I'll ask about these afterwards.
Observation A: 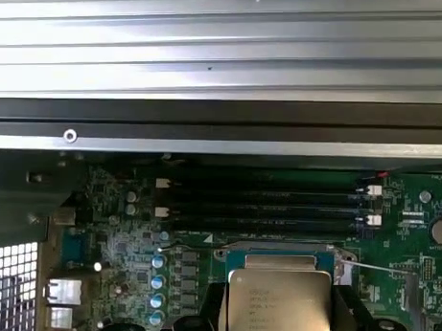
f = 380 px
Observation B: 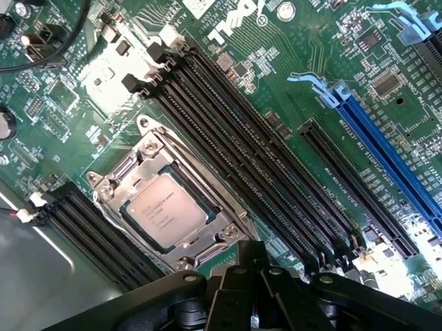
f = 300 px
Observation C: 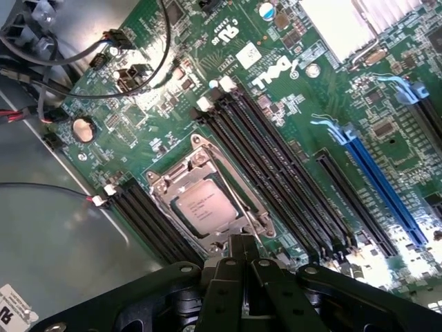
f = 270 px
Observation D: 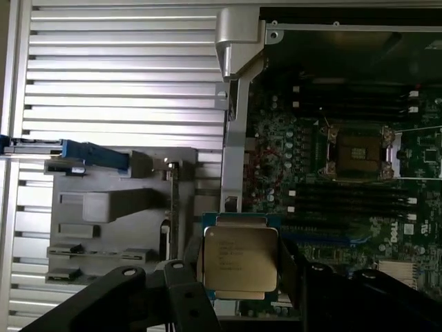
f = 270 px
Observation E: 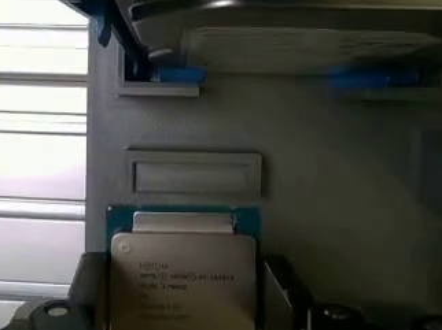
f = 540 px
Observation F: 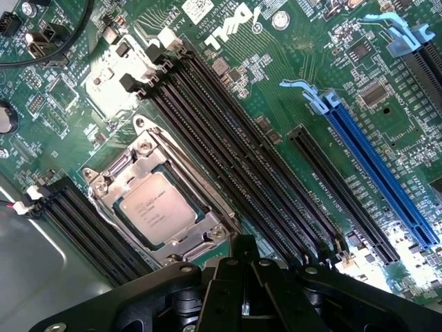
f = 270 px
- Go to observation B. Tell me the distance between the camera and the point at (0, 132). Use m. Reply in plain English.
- It's roughly 0.19 m from the lens.
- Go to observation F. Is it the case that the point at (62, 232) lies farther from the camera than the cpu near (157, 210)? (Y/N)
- Y
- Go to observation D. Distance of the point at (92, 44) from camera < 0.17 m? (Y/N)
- N
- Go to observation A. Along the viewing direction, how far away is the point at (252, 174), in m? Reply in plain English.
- I'd say 0.28 m.
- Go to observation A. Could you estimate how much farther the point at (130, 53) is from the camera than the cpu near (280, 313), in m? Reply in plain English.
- The point at (130, 53) is farther by 0.20 m.
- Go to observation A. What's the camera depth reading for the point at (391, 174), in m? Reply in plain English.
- That's 0.27 m.
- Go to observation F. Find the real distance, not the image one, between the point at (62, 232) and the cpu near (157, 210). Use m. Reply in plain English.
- roughly 0.09 m
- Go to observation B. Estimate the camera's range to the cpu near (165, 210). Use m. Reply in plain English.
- Approximately 0.18 m.
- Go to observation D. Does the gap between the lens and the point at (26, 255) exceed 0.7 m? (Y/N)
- N
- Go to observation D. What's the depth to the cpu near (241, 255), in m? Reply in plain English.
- Approximately 0.14 m.
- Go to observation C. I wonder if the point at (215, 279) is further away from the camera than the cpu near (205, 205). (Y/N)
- N
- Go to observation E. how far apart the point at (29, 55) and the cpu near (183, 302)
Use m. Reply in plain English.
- About 0.14 m apart.
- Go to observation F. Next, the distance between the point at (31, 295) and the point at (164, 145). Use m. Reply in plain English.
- About 0.14 m, straight-line.
